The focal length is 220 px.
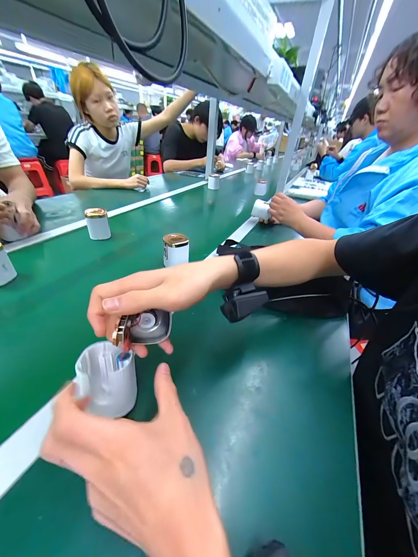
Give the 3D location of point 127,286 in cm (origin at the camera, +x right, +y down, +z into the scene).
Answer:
(-8.1, 0.8, 21.8)

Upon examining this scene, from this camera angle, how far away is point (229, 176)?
1556 mm

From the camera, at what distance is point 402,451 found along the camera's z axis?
0.205 meters

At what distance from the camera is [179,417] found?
0.646ft

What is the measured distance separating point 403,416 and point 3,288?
0.626 meters

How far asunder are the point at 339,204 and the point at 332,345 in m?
0.562

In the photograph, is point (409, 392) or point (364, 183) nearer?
point (409, 392)

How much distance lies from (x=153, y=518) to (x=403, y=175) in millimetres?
795

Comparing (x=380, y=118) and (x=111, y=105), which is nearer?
(x=380, y=118)

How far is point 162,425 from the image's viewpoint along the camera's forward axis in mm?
185

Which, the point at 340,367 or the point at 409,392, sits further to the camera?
the point at 340,367

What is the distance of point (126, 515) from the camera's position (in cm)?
15.2

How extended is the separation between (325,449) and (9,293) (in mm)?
561

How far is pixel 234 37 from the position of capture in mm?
414

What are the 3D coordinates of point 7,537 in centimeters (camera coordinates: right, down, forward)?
(-18.3, 23.6, 19.9)

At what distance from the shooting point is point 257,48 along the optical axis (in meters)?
0.524

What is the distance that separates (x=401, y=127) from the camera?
1.947 feet

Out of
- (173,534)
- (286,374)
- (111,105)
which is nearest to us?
(173,534)

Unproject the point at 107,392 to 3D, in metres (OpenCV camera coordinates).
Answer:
(-0.114, 0.128, 0.246)

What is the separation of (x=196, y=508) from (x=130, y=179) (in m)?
1.092

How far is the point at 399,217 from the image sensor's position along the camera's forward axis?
0.544 m

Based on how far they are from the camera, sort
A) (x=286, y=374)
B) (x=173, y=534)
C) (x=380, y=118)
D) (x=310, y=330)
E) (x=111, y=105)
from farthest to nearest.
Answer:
(x=111, y=105) → (x=380, y=118) → (x=310, y=330) → (x=286, y=374) → (x=173, y=534)

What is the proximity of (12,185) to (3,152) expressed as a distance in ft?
0.323
